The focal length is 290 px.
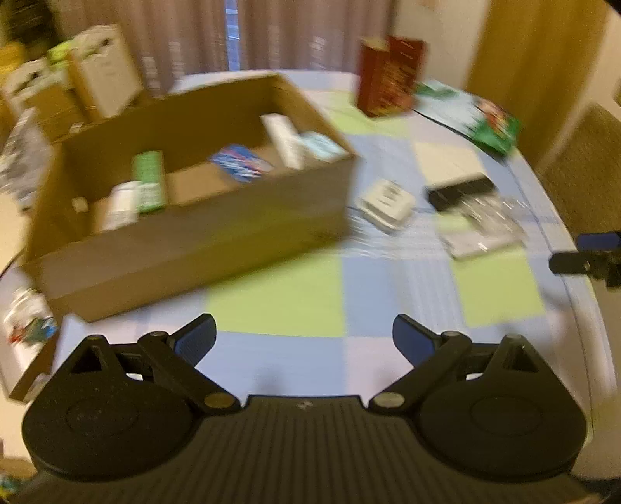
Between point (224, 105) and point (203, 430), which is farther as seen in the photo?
point (224, 105)

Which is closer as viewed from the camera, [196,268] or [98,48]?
[196,268]

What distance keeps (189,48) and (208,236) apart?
1539 millimetres

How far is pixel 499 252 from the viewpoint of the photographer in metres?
0.349

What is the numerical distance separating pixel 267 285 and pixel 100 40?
1194 mm

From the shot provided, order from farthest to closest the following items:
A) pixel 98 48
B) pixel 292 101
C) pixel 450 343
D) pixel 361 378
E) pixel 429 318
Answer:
1. pixel 98 48
2. pixel 292 101
3. pixel 429 318
4. pixel 361 378
5. pixel 450 343

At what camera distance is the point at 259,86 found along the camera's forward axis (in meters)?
0.352

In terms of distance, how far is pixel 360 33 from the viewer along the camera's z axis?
46.47 inches

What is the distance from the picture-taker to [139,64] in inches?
47.55

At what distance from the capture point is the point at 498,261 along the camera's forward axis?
1.118 feet

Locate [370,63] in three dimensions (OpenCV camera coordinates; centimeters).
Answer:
(11.7, -32.7, 43.2)

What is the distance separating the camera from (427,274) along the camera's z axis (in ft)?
1.074

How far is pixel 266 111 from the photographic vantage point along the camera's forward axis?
390 millimetres

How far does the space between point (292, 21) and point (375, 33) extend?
1.420 ft

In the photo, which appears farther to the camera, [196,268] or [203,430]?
[196,268]

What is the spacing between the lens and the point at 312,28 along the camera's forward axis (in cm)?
118.7

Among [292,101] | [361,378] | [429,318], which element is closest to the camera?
[361,378]

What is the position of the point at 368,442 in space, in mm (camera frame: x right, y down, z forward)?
(12, 38, 46)

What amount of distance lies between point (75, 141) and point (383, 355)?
0.465 meters

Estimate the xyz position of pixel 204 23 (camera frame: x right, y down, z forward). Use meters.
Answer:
(-0.522, -1.172, 1.109)

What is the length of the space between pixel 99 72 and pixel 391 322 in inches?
48.16

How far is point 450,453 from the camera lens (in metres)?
0.039

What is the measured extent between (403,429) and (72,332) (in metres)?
0.373
